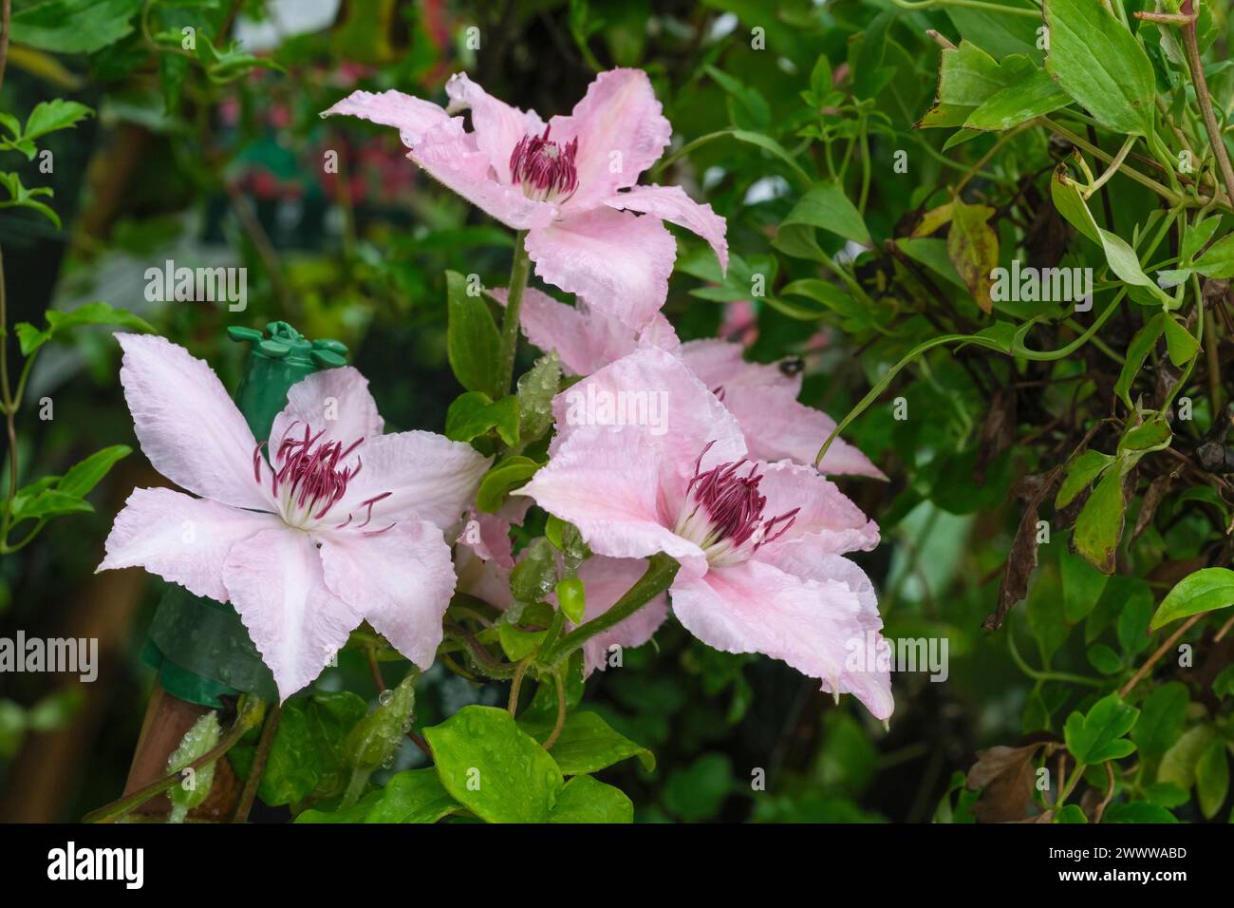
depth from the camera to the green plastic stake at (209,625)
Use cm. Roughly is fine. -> ~55 centimetres
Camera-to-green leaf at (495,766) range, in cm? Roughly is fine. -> ~54 centimetres
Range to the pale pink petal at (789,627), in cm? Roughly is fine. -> ~52 centimetres
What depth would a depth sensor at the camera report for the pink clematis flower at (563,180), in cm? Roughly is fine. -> ~58 centimetres
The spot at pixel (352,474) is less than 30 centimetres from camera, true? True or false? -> false
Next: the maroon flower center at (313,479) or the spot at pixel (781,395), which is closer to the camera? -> the maroon flower center at (313,479)
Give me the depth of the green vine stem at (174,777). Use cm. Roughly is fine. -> ~55 centimetres
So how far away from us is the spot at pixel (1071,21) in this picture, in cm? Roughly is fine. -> ~51 centimetres
